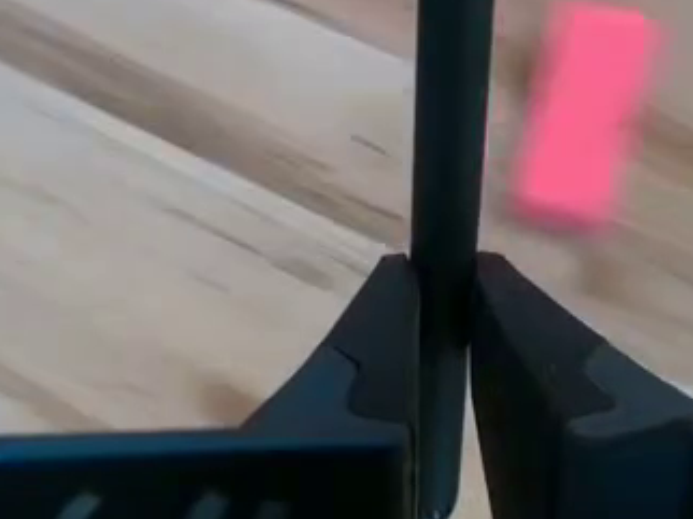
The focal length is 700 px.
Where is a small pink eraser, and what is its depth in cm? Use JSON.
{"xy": [590, 82], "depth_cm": 15.2}
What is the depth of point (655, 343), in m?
0.16
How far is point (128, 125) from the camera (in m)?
0.18
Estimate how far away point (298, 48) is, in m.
0.17
